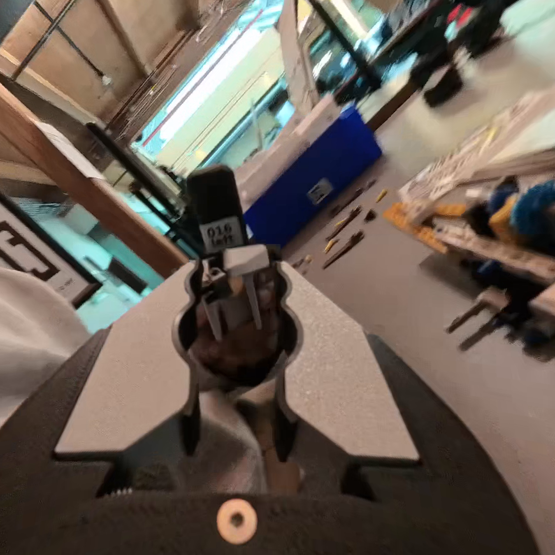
From the camera, how far is point (455, 14)?
=> 327.3 cm.
Depth-wise, which is further back, point (102, 363) or the bin at (314, 175)?
=> The bin at (314, 175).
Distance from camera to point (393, 397): does it exceed 5 cm? (yes/no)
=> Yes.
